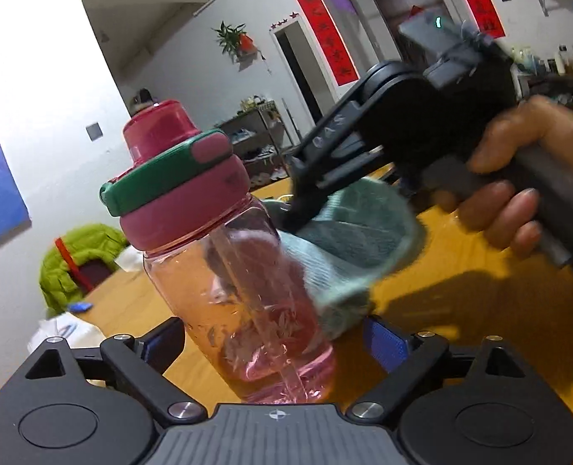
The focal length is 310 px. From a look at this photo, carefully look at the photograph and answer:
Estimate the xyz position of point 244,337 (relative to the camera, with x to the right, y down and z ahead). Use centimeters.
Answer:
(-1.8, 4.5, 12.9)

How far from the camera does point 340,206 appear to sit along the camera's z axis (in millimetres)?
193

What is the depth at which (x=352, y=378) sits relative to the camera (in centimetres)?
18.3

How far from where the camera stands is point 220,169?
112 millimetres

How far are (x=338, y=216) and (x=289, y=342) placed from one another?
3.53 inches

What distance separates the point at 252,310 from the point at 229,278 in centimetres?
1.7

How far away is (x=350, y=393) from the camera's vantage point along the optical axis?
173 millimetres

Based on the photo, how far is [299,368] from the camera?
0.140m

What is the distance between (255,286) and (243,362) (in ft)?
0.129

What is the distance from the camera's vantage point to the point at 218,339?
0.130m

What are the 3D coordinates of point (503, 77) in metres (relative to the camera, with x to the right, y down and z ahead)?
(0.116, -0.083, 0.121)

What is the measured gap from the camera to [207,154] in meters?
0.108

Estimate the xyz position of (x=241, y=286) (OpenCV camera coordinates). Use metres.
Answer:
(-0.018, 0.022, 0.123)

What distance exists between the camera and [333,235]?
0.191 meters

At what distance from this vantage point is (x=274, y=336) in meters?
0.132
